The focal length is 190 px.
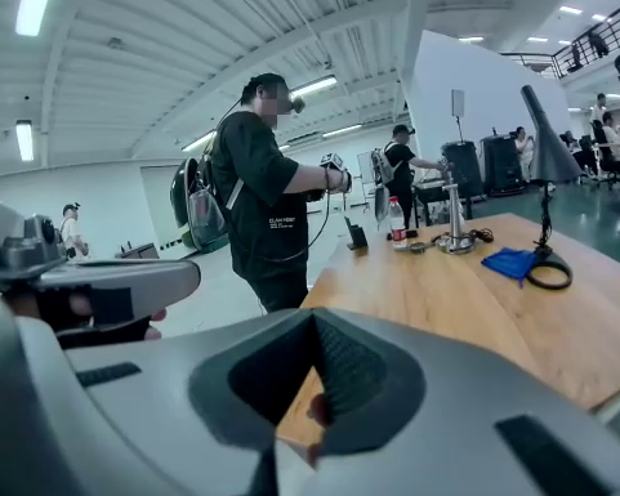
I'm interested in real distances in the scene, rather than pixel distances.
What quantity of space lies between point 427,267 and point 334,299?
338 mm

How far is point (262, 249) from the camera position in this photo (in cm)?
76.6

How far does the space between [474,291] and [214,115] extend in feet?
13.70

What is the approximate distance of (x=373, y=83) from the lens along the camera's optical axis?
2.72m

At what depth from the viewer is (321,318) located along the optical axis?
0.10 meters

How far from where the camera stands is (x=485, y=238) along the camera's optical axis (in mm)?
615

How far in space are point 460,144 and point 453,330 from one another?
3.42 meters

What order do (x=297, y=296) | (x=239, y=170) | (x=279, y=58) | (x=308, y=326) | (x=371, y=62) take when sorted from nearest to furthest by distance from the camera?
1. (x=308, y=326)
2. (x=239, y=170)
3. (x=297, y=296)
4. (x=279, y=58)
5. (x=371, y=62)

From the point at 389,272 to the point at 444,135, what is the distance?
10.997 feet

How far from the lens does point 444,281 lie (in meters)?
0.52

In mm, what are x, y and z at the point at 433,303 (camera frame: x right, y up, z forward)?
(314, -152, 452)

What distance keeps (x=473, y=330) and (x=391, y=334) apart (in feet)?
1.40

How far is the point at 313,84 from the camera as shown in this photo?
2.19m

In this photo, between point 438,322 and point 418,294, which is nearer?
point 438,322

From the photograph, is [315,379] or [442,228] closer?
[315,379]

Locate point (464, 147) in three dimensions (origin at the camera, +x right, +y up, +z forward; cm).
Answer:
(252.0, 152.4, 234.7)

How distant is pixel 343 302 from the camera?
0.57 m

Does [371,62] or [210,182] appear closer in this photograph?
[210,182]

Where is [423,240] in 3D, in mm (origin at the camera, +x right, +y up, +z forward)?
(521, 23, 822)

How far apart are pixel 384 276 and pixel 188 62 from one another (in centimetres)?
289.5

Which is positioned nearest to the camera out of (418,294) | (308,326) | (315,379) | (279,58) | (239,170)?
(308,326)

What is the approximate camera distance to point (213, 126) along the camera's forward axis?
3.33 meters

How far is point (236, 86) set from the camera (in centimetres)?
220.7
